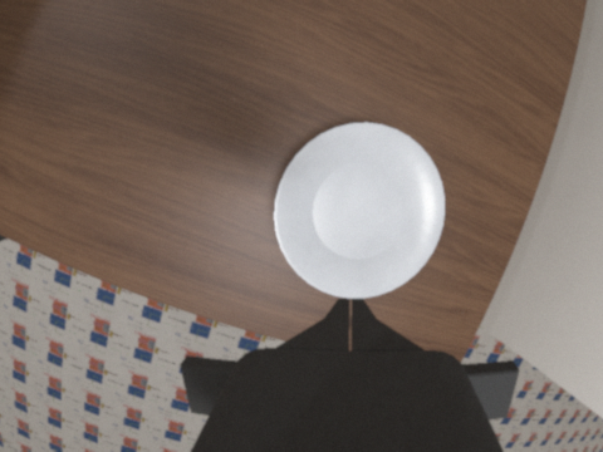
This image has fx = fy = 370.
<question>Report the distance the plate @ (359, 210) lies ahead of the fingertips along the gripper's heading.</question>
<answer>Roughly 22.2 centimetres</answer>
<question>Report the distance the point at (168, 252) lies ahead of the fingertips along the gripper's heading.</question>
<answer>Roughly 17.6 centimetres</answer>
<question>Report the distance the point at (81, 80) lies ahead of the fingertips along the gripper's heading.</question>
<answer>Roughly 15.3 centimetres</answer>
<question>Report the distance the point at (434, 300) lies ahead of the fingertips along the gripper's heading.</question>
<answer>Roughly 25.1 centimetres</answer>
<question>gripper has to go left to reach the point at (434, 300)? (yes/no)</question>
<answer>No</answer>
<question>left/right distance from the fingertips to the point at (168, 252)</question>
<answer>17.1 centimetres to the left</answer>
